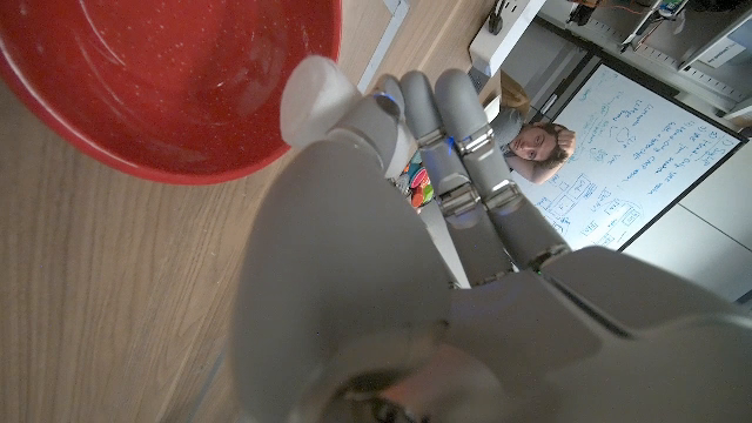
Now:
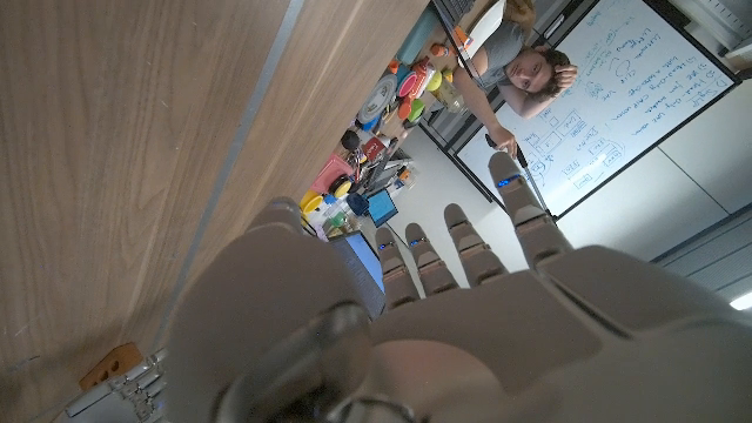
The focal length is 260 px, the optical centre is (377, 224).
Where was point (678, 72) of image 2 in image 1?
[679, 135]
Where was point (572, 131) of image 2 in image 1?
[584, 193]
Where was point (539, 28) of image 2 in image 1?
[536, 105]
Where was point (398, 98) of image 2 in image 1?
[411, 188]
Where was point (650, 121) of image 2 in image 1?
[663, 181]
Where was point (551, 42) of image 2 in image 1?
[549, 116]
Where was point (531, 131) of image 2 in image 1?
[543, 195]
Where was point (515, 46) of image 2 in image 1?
[515, 126]
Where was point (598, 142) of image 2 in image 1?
[613, 203]
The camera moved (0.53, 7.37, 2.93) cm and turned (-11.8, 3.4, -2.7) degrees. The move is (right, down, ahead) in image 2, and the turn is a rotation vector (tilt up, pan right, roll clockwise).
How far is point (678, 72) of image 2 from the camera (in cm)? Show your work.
In image 1: (679, 135)
Lens distortion: small, but non-square pixels can throw off triangulation
Estimated depth ≈ 136.6 cm
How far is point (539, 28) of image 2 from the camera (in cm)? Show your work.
In image 1: (536, 105)
Lens distortion: small, but non-square pixels can throw off triangulation
Estimated depth ≈ 156.0 cm
